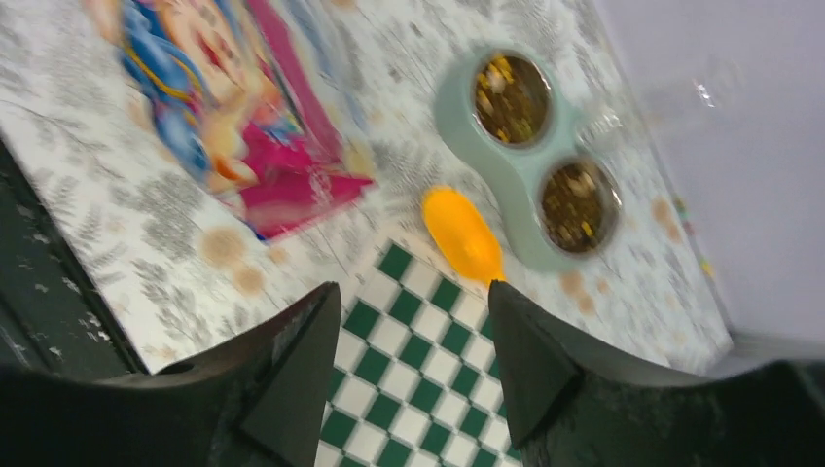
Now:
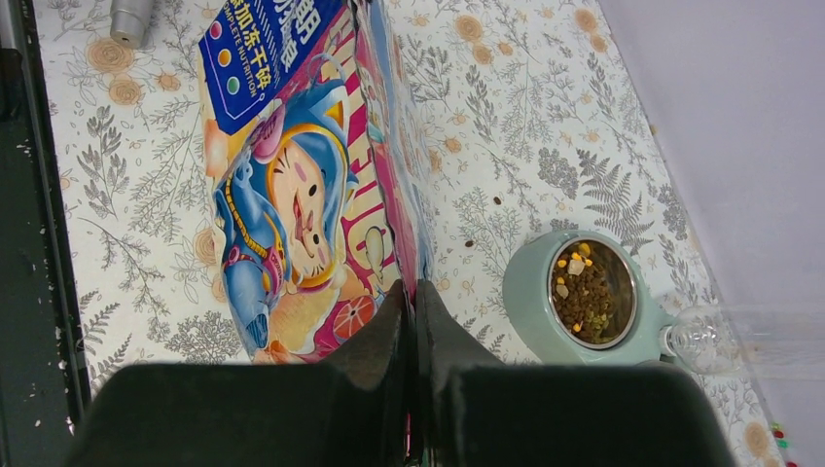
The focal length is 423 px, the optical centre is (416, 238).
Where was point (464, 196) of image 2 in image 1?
[380, 26]
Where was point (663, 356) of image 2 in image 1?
[577, 148]
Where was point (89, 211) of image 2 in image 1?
[3, 92]
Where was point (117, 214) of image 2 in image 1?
[32, 90]
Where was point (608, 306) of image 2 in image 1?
[528, 113]
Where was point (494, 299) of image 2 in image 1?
[426, 122]
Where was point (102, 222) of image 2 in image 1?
[20, 100]
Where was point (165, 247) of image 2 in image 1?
[97, 117]
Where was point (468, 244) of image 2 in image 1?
[392, 74]
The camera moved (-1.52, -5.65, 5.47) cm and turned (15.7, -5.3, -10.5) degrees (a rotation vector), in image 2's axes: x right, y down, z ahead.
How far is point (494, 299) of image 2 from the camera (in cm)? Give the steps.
Same point in image 1: (426, 122)
Lens distortion: small
With the camera's turn undone = (426, 122) rotated by (-15.7, 5.3, 10.5) degrees = (474, 247)
Disparity in y = 247 − 299 = -52 px
Pixels from centre = 247 − 238 = 9 px
Depth = (focal length × move down − pixels from centre × move ahead) / disparity = (423 × (-5.65) − 9 × 5.47) / (-52) = (-2389.95 − 49.23) / (-52) = -2439.18 / (-52) = 46.9 cm
